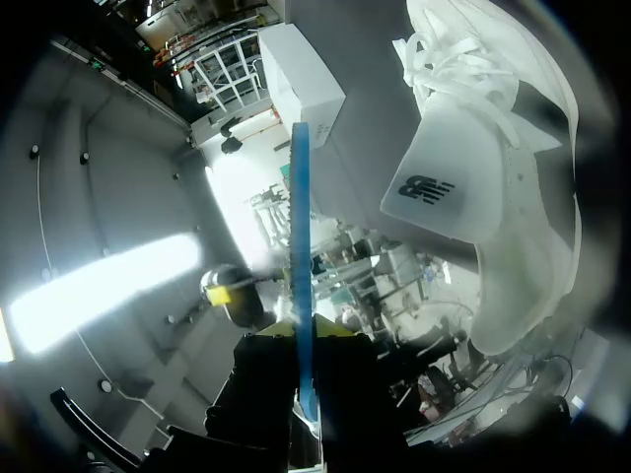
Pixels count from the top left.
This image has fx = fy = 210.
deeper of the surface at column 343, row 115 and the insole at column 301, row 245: The surface at column 343, row 115
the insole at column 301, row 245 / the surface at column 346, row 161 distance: 56.7 cm
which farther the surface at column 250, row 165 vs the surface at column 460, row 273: The surface at column 250, row 165
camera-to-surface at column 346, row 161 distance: 58.4 cm
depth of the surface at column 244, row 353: 6.8 cm
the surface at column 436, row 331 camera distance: 176.1 cm
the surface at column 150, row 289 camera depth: 197.4 cm
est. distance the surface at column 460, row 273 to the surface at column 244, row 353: 168.5 cm
